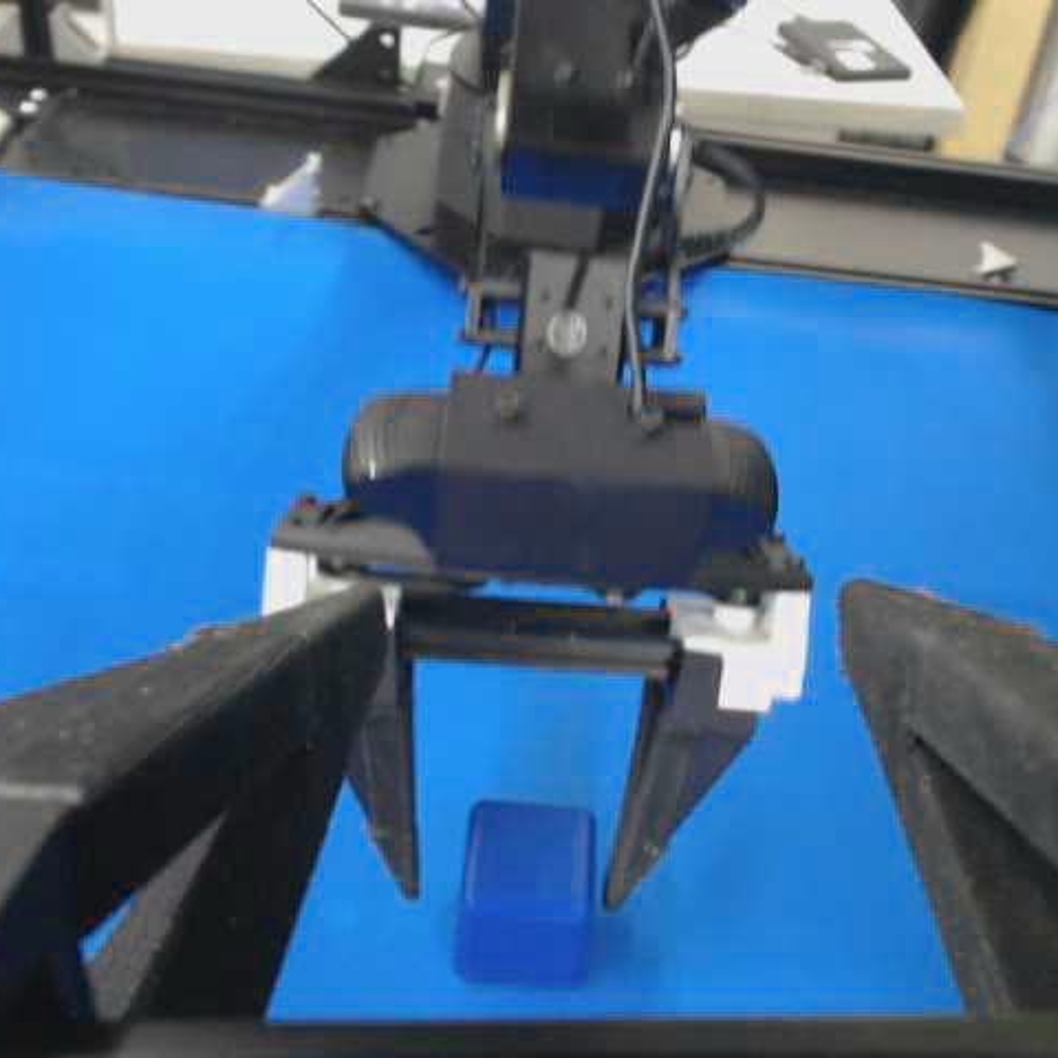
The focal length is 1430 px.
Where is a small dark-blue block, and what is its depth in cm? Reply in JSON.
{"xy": [525, 891], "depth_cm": 41.1}
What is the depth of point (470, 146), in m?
0.742
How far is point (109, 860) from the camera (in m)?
0.088
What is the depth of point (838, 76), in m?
1.138
